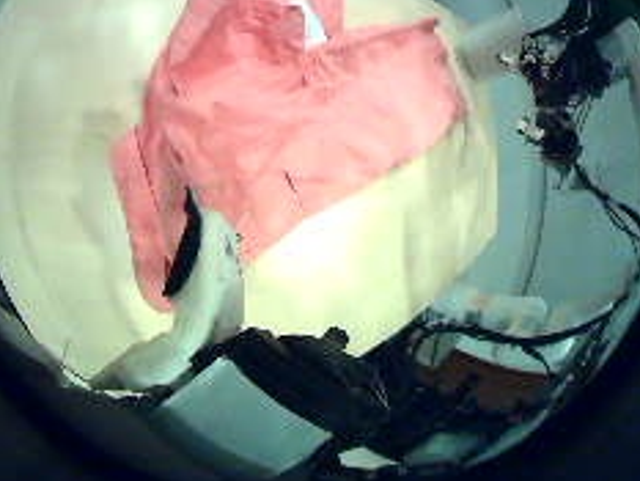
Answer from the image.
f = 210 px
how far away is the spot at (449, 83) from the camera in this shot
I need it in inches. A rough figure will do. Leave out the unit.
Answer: 13
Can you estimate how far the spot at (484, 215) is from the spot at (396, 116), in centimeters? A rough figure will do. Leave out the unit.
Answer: 52
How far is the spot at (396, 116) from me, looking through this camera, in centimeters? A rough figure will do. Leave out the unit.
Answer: 26
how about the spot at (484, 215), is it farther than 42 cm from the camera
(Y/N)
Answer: Y
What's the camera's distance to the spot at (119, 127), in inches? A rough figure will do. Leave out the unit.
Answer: 5
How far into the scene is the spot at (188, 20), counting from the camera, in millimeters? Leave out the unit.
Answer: 71
